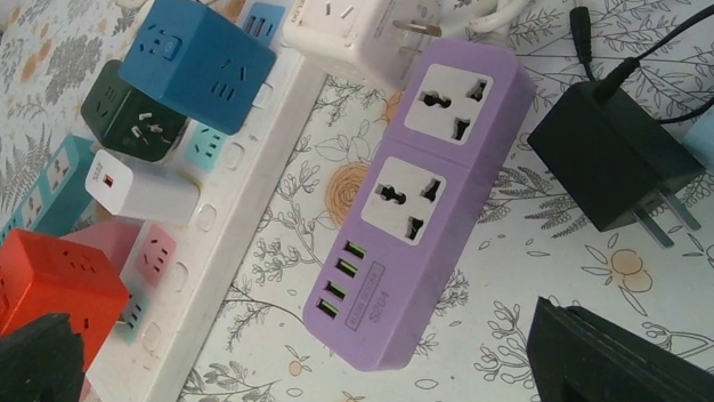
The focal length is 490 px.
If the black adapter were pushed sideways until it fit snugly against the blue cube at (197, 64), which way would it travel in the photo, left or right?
left
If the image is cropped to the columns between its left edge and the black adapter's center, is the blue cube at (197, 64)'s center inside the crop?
yes
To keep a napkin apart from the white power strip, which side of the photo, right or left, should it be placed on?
right
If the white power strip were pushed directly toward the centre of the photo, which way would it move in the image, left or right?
right
